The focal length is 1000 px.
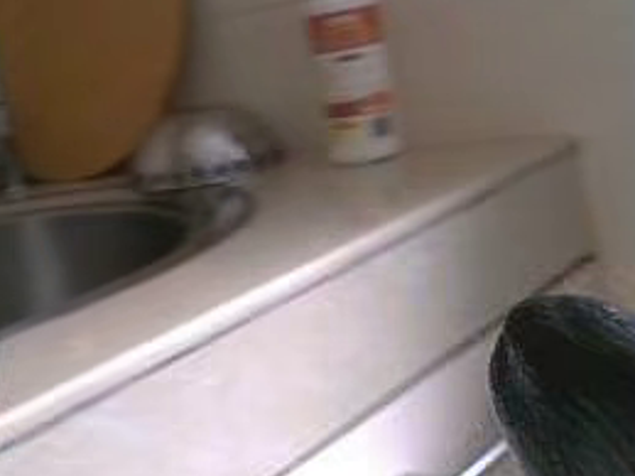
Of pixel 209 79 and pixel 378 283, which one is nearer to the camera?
pixel 378 283

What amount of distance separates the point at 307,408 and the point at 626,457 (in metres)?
0.383

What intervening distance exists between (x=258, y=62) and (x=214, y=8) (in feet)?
0.204

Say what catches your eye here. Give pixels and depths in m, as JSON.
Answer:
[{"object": "board", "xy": [87, 15], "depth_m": 0.875}]

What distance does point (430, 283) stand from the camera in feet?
1.735

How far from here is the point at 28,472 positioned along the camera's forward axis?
335mm

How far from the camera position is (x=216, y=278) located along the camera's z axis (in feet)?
1.513

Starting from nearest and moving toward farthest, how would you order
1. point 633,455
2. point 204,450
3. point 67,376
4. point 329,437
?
1. point 633,455
2. point 67,376
3. point 204,450
4. point 329,437

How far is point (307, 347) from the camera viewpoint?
45.4 centimetres

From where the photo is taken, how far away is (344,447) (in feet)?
1.570

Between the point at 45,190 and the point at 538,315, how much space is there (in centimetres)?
82.8

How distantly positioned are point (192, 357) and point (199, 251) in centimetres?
12.8

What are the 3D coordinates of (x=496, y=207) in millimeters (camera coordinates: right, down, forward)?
(99, -17, 579)

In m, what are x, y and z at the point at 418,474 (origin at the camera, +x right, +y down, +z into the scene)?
(0.050, 0.122, 0.527)

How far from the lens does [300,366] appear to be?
1.480ft

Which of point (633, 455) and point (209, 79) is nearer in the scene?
point (633, 455)

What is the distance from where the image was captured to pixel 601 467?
0.084 m

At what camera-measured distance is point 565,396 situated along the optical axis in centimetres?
9.2
